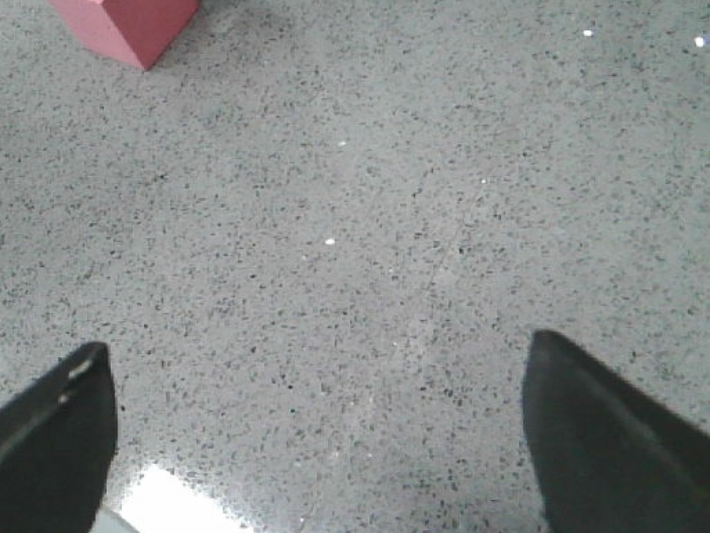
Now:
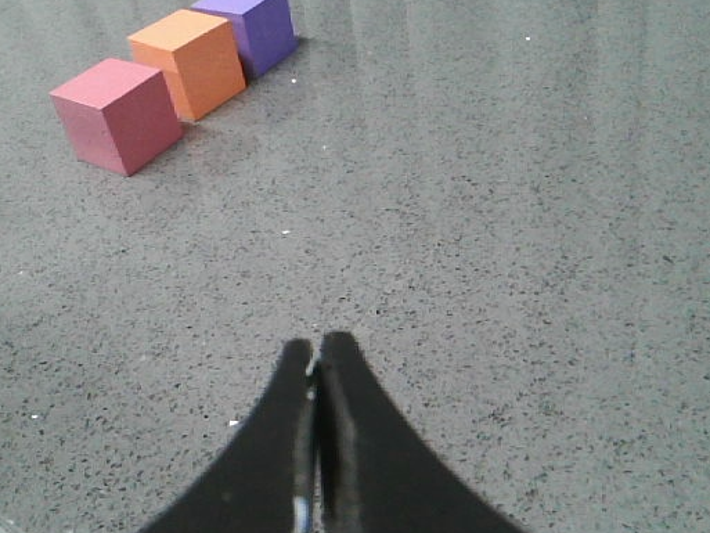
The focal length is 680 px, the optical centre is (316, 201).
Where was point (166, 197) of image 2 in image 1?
[196, 99]
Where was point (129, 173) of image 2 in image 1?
[146, 67]
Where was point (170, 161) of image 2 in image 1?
[191, 45]
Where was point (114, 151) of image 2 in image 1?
[125, 46]
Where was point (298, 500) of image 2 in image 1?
on the gripper
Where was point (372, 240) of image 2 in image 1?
[444, 151]
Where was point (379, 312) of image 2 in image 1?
[462, 250]
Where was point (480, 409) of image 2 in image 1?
hidden
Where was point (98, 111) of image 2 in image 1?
[98, 5]
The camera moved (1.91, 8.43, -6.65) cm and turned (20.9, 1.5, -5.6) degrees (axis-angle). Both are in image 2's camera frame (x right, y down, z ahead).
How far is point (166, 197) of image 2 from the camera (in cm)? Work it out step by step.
Same point in image 1: (196, 99)
Lens distortion: small
Without the rotation = (196, 99) rotated by (-20.9, -1.5, 5.6) degrees = (175, 337)
Shift in y = 337 - 197 = 140 px
Pixels from centre = 337 - 201 = 136 px
Depth = (focal length * move down - pixels from centre * move ahead) / shift = (680 * 8.43 - 136 * (-6.65)) / 140 = (5732.4 - (-904.4)) / 140 = 6636.8 / 140 = 47.4 cm
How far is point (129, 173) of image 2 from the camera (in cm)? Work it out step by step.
Same point in image 1: (146, 67)
Lens distortion: small
Without the rotation = (146, 67) rotated by (-20.9, -1.5, 5.6) degrees = (130, 300)
Shift in y = 300 - 173 = 127 px
Pixels from centre = 300 - 201 = 99 px
Depth = (focal length * move down - pixels from centre * move ahead) / shift = (680 * 8.43 - 99 * (-6.65)) / 127 = (5732.4 - (-658.35)) / 127 = 6390.75 / 127 = 50.3 cm
